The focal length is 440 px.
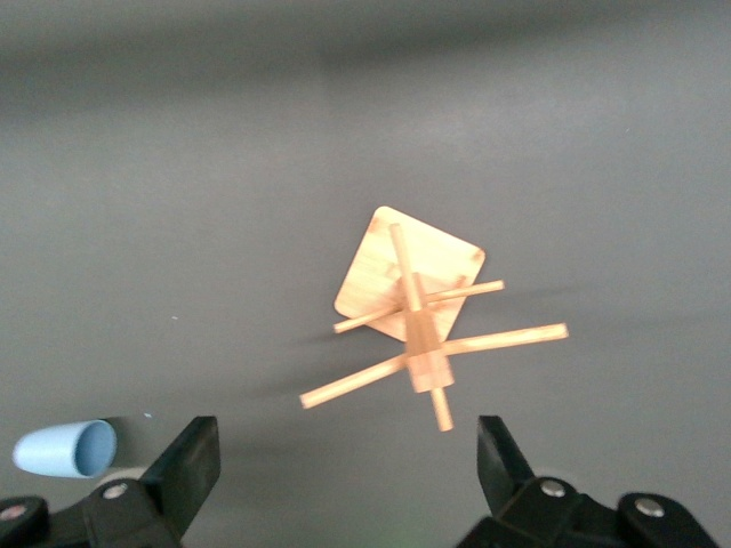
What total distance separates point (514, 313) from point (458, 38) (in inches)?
14.83

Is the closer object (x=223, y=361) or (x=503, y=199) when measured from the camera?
(x=503, y=199)

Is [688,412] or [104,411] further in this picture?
[104,411]

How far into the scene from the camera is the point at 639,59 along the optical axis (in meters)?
0.57

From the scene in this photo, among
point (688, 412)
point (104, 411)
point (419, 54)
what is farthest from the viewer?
point (104, 411)

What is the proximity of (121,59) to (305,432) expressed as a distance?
586 millimetres

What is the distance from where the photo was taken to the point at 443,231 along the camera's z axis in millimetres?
608

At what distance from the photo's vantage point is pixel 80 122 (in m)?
0.61

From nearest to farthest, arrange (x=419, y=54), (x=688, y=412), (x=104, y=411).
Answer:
(x=419, y=54) → (x=688, y=412) → (x=104, y=411)

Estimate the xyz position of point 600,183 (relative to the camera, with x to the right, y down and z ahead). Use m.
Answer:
(0.310, -0.124, 0.589)

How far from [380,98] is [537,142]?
8.52 inches

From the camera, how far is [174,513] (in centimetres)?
12.1

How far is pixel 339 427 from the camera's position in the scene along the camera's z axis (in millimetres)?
654

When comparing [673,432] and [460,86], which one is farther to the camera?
[673,432]

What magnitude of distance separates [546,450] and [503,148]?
0.44 metres

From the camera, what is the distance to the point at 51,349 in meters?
0.66

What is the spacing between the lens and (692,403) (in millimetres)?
622

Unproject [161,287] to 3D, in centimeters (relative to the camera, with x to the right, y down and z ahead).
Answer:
(-30.1, 1.7, 63.9)

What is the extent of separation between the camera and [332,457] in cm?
66.1

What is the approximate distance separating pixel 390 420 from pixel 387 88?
1.532 ft

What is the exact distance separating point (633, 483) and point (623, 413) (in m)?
0.11

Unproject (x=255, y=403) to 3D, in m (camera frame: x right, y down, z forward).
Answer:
(-0.169, 0.190, 0.656)

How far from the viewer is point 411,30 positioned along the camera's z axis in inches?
22.69
